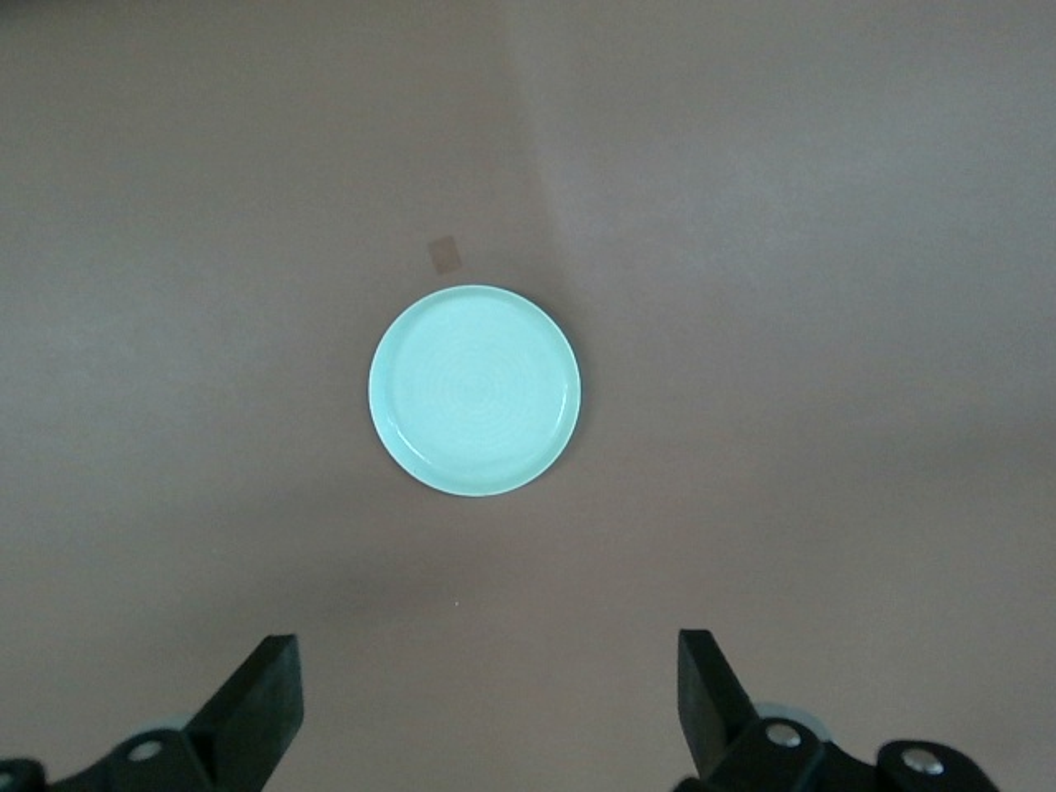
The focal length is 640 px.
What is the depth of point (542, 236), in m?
0.56
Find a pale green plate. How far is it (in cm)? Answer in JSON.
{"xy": [476, 391], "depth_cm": 57.4}
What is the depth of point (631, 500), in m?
0.58
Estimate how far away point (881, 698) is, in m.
0.61
